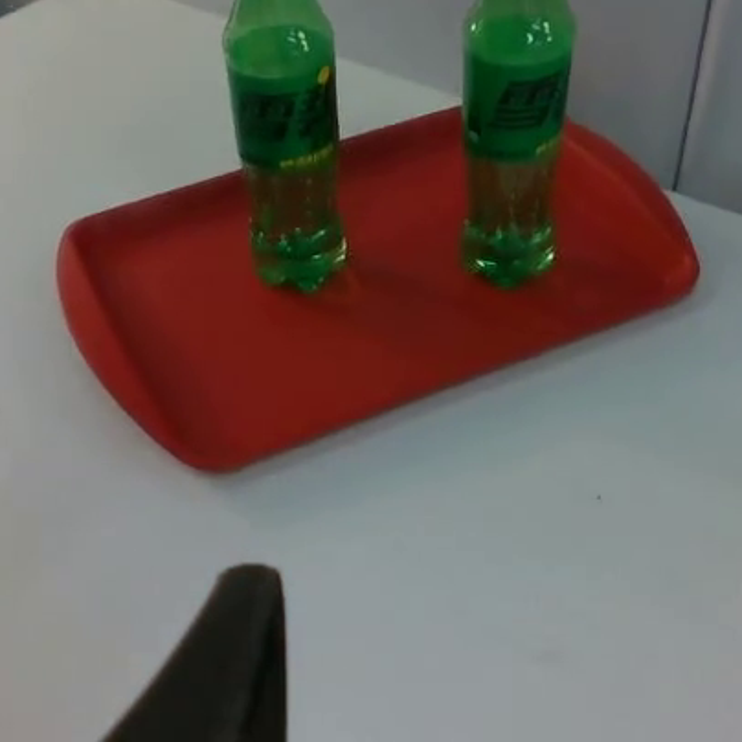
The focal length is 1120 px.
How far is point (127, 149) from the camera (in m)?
0.86
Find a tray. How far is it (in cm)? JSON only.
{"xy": [236, 370], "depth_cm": 65.8}
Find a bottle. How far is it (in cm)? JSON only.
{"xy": [522, 26], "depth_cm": 59.4}
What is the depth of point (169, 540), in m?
0.57
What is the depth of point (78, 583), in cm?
55.2
